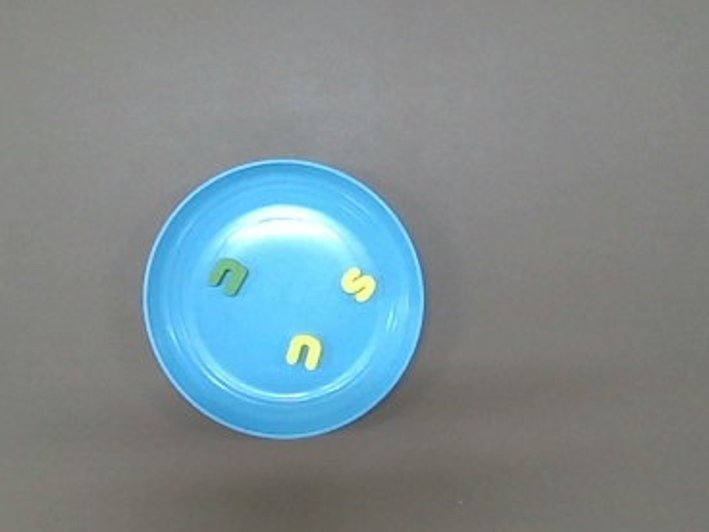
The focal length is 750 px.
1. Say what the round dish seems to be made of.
It seems to be made of plastic.
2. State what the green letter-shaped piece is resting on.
The blue plate.
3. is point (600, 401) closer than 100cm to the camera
yes
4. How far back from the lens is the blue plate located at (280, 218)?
54.3cm
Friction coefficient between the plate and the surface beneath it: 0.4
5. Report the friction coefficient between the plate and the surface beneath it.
0.4
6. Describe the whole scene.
A round blue plate sits on a plain grey-brown surface. Three small letter-shaped pieces, two yellow and one green, lie spread out on it. The rest of the surface is empty.
